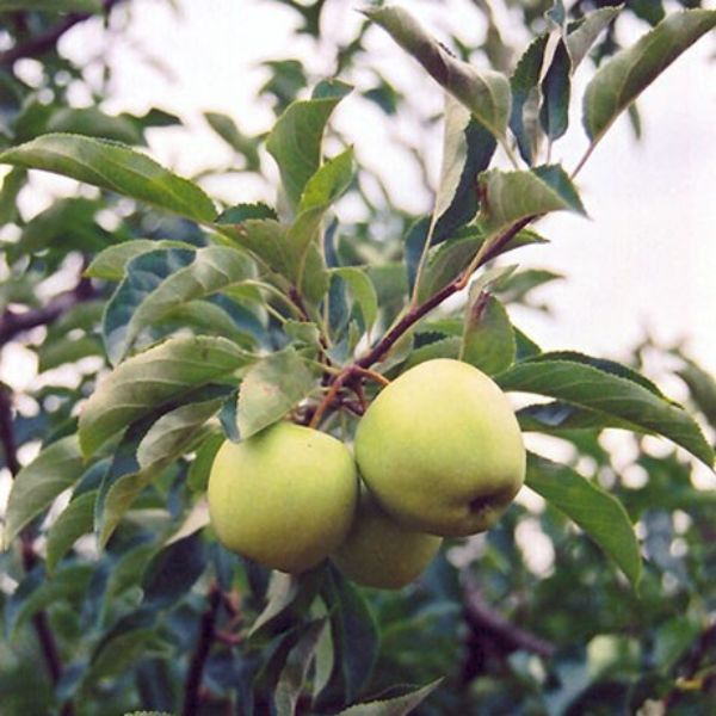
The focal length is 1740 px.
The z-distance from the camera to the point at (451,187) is 748 mm.
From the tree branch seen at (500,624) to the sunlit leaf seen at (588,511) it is 612 mm.
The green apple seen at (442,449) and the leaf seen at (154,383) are 132 mm apart.
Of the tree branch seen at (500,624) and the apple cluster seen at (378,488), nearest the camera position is the apple cluster.
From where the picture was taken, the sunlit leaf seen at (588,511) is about 797 mm away.
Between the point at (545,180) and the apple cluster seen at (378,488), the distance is 142 mm.
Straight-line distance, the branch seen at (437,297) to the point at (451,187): 49 mm.
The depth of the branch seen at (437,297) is 737 mm.
